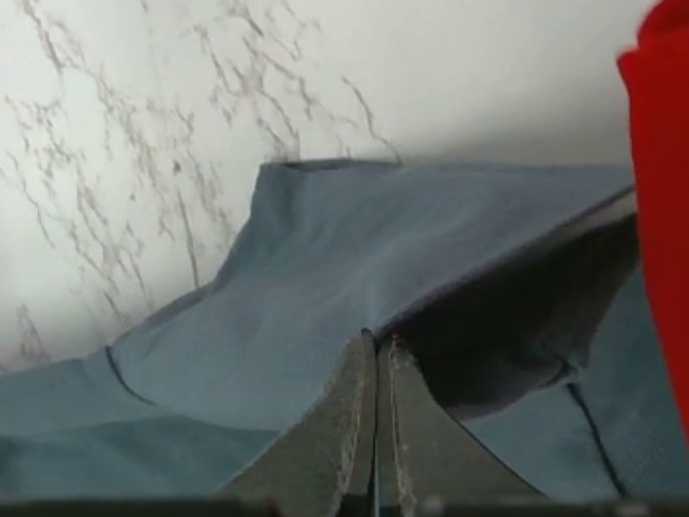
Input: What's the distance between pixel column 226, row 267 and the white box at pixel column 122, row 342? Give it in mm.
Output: I can't spot any white box.
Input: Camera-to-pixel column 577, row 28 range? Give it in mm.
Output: approx. 261 mm
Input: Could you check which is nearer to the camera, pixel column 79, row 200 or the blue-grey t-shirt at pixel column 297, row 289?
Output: the blue-grey t-shirt at pixel column 297, row 289
